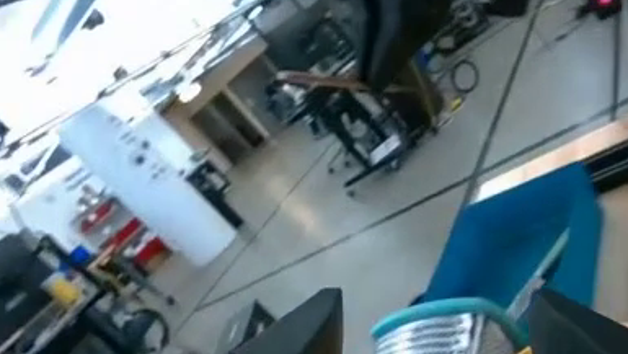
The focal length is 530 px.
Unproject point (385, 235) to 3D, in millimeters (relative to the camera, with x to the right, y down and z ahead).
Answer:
(463, 374, 3314)

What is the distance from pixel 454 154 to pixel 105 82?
10.733 feet

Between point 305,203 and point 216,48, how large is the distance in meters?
1.701

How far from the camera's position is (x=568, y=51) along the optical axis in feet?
12.198

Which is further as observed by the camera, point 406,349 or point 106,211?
point 106,211

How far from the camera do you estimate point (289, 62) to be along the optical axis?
172.97 inches

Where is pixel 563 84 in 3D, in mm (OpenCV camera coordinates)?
(1637, -614, 3316)

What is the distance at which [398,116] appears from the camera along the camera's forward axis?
4.398 meters

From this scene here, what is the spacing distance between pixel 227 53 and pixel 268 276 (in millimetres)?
2260

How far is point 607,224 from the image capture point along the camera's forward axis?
566 millimetres

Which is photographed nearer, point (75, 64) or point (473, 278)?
point (473, 278)

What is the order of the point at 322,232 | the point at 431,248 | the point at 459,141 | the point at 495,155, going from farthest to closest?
the point at 322,232
the point at 459,141
the point at 495,155
the point at 431,248

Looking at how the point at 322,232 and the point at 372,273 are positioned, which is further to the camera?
the point at 322,232

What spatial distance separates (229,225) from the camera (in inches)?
219.04

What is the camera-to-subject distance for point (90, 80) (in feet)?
16.631

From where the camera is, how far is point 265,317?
3399mm

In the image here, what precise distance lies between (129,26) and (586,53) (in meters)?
3.794

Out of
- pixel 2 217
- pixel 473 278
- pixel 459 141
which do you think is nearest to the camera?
pixel 473 278

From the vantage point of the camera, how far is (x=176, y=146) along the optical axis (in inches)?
218.28

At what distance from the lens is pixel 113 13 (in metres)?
4.865

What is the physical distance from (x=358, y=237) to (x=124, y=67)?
9.334 feet

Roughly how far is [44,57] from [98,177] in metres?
1.086

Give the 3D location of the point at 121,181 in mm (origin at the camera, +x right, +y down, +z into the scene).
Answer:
(-1750, 60, 5193)
